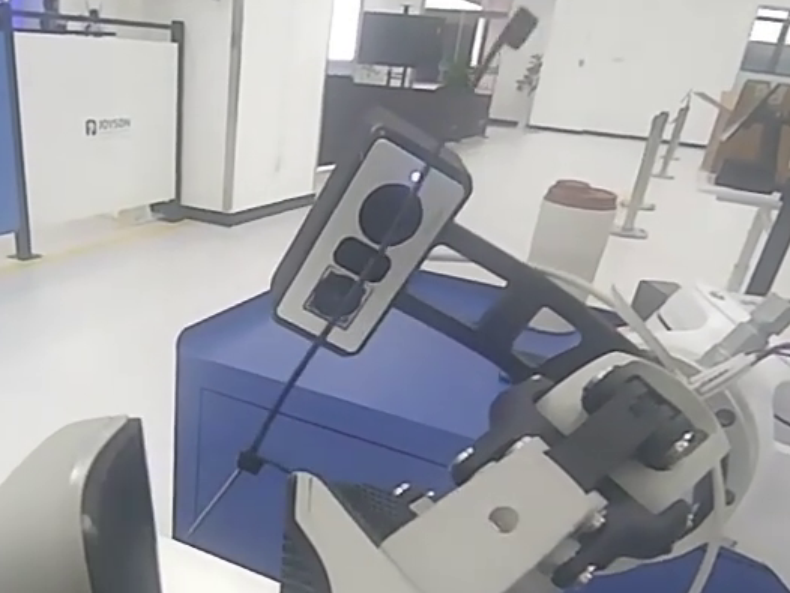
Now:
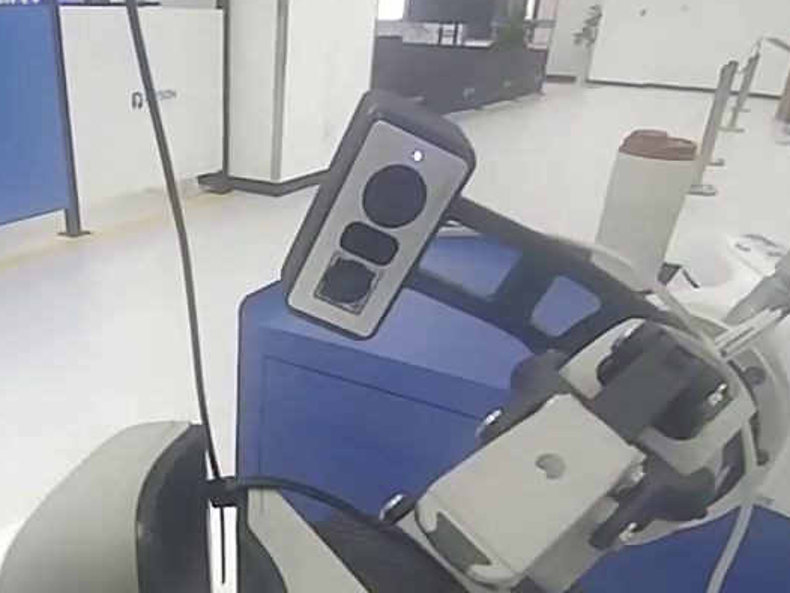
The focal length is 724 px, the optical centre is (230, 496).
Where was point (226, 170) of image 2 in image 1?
[178, 199]
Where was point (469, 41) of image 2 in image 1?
[416, 84]
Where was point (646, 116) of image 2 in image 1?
[581, 162]
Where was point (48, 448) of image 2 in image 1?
out of view
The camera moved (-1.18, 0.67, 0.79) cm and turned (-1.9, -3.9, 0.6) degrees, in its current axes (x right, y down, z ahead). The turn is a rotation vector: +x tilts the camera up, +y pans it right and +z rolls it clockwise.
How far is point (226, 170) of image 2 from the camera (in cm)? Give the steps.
Match in image 1: (178, 199)
Lens distortion: small
Without the rotation = (178, 199) rotated by (1.9, 3.9, -0.6) degrees = (224, 172)
Disparity in x = 224 - 226 = -2 px, too small to triangulate
Depth by eye ≈ 449.5 cm
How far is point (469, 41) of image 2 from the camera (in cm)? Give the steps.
Match in image 1: (416, 84)
Lens distortion: too large to triangulate
Depth by eye ≈ 521.7 cm
